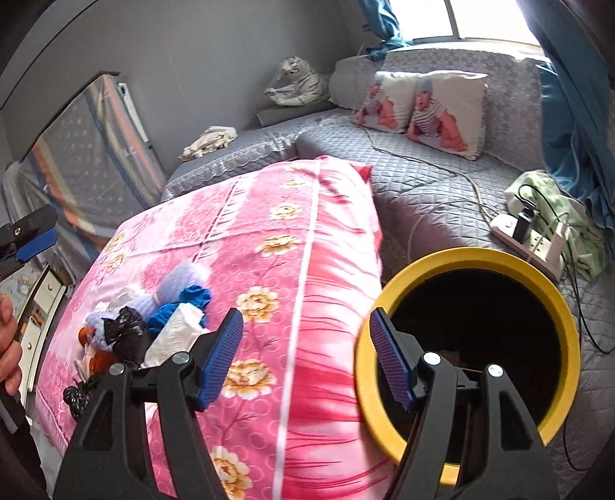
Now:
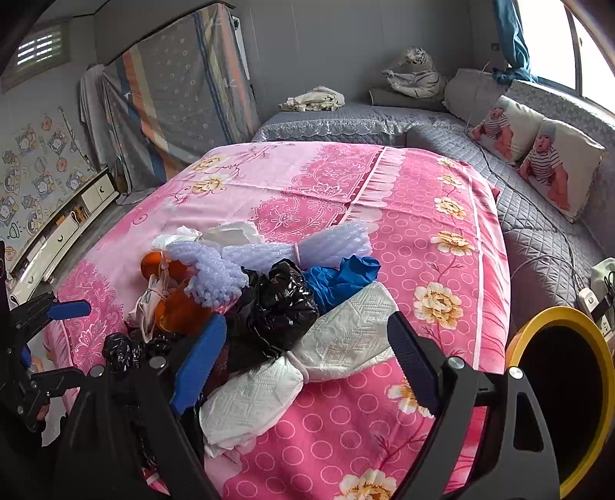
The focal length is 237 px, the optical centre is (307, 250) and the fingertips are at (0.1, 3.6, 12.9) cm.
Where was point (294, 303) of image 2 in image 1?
[125, 332]
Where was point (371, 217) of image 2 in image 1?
[215, 249]
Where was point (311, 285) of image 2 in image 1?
[157, 318]
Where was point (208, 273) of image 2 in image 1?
[99, 330]
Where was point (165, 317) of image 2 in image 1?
[94, 366]
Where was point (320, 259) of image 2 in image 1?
[169, 298]
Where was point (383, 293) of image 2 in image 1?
[180, 310]
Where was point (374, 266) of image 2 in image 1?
[198, 291]
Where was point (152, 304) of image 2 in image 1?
[87, 362]
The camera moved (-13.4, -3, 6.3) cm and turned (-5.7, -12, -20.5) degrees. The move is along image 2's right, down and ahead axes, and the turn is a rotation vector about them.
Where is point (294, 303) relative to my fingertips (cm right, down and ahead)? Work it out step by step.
In image 1: (125, 332)
Lens distortion: too large to triangulate
Depth by eye ≈ 13.5 cm
Right of the camera = (x - centre x) * depth / focal length = (294 - 307) * 13.5 / 237 = -0.7 cm
Down from the camera = (y - centre y) * depth / focal length = (303 - 250) * 13.5 / 237 = 3.0 cm
From the fingertips = (right, down, depth) - fingertips = (-0.7, 3.0, 13.5) - (0.1, 3.6, 12.9) = (-0.8, -0.6, 0.6) cm
Between the fingers? maybe
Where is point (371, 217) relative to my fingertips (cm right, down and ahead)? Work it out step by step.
In image 1: (215, 249)
Lens distortion: too large to triangulate
Depth by eye ≈ 29.3 cm
Right of the camera ≈ 8.2 cm
Down from the camera ≈ -4.1 cm
From the fingertips = (right, down, depth) - fingertips = (8.2, -4.1, 29.3) - (0.1, 3.6, 12.9) = (8.1, -7.7, 16.4) cm
Between the fingers? no
